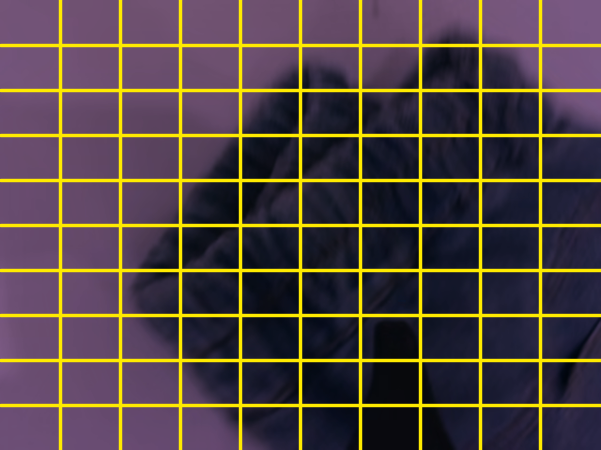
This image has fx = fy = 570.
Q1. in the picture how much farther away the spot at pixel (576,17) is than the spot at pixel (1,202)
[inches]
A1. 4.5 in

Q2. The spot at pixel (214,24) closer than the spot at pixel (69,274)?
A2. no

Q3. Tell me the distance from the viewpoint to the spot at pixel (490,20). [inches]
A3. 8.7 in

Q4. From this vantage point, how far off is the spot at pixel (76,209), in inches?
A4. 5.6 in

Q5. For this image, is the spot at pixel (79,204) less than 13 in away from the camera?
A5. yes

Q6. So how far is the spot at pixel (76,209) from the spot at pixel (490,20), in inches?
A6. 6.6 in

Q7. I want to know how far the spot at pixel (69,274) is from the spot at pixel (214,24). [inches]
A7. 3.2 in

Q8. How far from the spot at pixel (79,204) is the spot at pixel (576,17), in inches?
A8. 8.6 in

